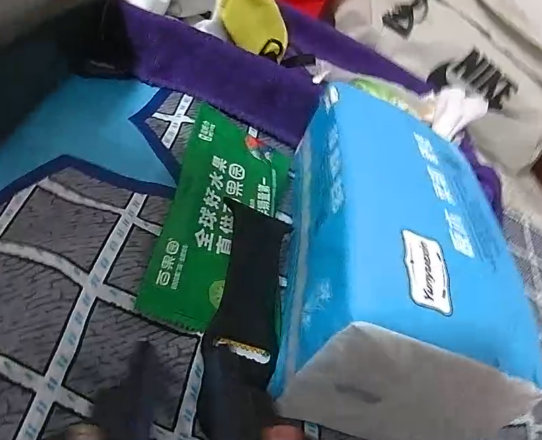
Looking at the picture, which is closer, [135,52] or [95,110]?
[95,110]

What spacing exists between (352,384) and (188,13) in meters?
0.260

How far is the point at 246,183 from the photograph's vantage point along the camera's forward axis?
190 millimetres

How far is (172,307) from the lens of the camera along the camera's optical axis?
13.2 cm

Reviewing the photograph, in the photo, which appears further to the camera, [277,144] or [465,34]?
[465,34]

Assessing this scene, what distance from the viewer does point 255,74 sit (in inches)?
8.98

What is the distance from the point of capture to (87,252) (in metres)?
0.133

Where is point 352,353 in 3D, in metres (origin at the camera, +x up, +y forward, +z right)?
(-0.033, 0.099, 0.021)

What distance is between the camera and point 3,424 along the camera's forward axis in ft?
0.271

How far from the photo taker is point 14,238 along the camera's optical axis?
0.404 feet

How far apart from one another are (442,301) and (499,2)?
49.4cm

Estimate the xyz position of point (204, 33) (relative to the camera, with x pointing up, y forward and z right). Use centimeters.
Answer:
(10.8, 22.0, -3.4)

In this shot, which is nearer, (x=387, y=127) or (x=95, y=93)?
(x=387, y=127)

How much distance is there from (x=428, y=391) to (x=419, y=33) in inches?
15.74

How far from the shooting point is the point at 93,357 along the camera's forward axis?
0.358ft

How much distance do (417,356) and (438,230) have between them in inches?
1.83

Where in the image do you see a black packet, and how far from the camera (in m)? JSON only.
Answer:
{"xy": [249, 284], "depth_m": 0.151}

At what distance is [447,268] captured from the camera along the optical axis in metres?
0.116
